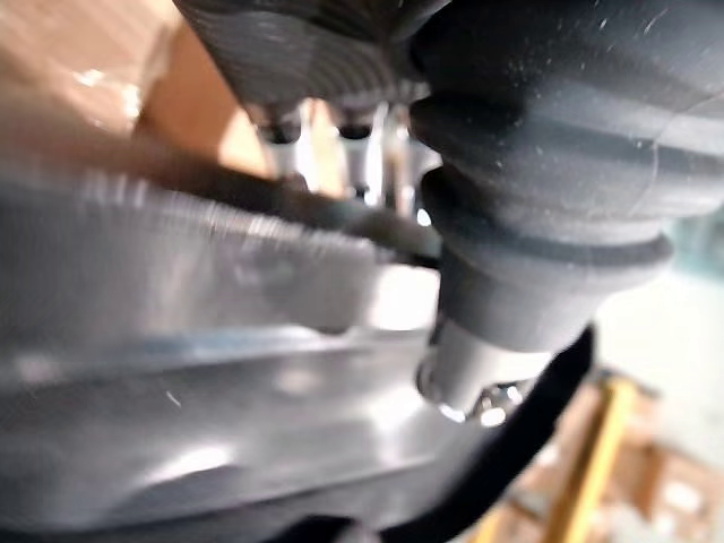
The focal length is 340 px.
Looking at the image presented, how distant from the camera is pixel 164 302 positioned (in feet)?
0.388

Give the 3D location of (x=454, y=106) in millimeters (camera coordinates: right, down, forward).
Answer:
(16, -33, 64)

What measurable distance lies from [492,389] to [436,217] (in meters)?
0.083

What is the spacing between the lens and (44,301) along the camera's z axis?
0.316 feet

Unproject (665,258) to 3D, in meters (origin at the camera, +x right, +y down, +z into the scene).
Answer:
(0.071, -0.006, 0.081)

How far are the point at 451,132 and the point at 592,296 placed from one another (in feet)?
0.188

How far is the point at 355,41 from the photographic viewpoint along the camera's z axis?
0.299 ft

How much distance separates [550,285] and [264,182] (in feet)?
0.256

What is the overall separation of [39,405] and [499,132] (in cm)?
14.2

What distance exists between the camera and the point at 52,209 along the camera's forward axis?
0.260 feet

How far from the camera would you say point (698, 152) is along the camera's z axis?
0.055 meters

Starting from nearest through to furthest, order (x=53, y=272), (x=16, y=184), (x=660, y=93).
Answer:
(x=660, y=93)
(x=16, y=184)
(x=53, y=272)

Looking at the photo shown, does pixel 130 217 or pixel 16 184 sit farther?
pixel 130 217

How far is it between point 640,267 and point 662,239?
0.055 ft

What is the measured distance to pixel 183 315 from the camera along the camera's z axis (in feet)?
0.401

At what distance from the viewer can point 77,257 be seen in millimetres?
96

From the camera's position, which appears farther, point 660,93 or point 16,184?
point 16,184

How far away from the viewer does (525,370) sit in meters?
0.120

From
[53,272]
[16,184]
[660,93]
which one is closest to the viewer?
[660,93]

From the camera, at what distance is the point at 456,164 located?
67 millimetres

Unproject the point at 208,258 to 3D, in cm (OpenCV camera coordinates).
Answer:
(-5.4, -0.8, 11.4)

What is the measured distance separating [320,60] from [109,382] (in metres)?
0.124
